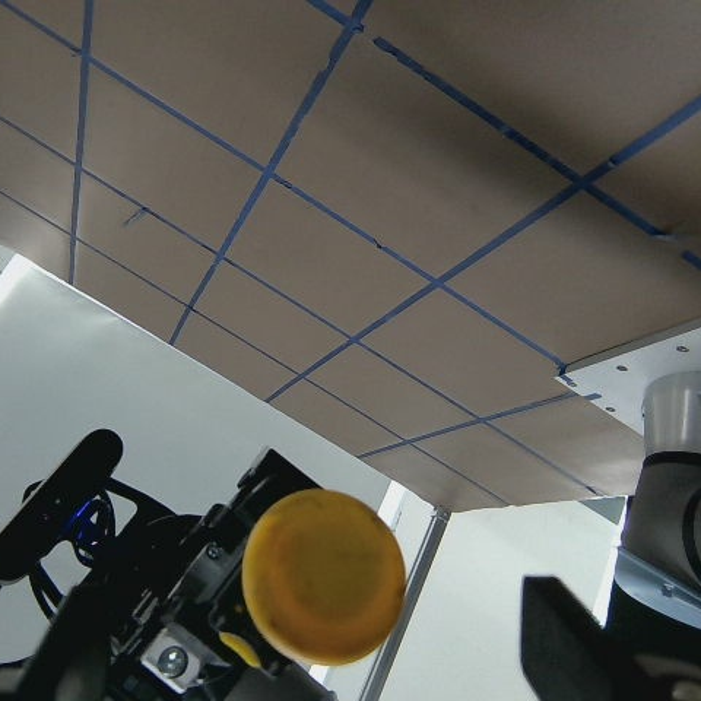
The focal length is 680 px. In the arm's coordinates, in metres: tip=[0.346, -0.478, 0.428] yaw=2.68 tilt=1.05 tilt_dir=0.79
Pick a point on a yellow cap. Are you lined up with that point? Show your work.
Yellow cap: pixel (323, 577)
Where the gripper would land if it went straight down: (310, 595)
Gap right in the picture ≈ 0.001 m
Gap up in the picture ≈ 0.000 m
Picture right, in the arm's axes = (cos(yaw), sin(yaw)) = (cos(2.68), sin(2.68)) = (-0.895, 0.445)
Picture up, in the arm's axes = (-sin(yaw), cos(yaw)) = (-0.445, -0.895)
Move = gap right · picture right + gap up · picture up = 0.001 · (-0.895, 0.445) + 0.000 · (-0.445, -0.895) = (-0.001, 0.000) m
New position = tip + move = (0.346, -0.478) + (-0.001, 0.000) = (0.345, -0.478) m
Length of the move = √((-0.001)² + 0.000²) = 0.001 m
Lined up (within 0.02 m)? 0.001 < 0.02, so yes
